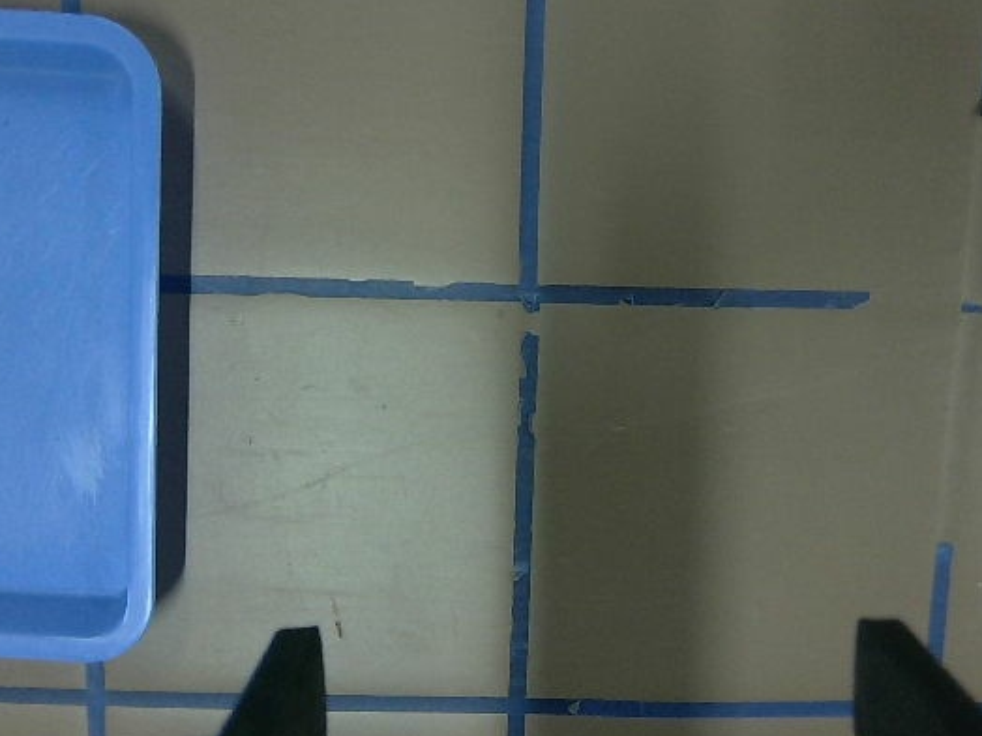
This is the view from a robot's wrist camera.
Operator: Identify whether the blue tray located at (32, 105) is left or right of the gripper in the image.
Robot: left
Operator: What's the approach-axis offset to the blue tray from the fingertips (cm)? Just the number.
Robot: 30.3
Operator: Gripper frame: the blue tray's up/down offset from the tool axis (cm)?
Robot: up: 14.2
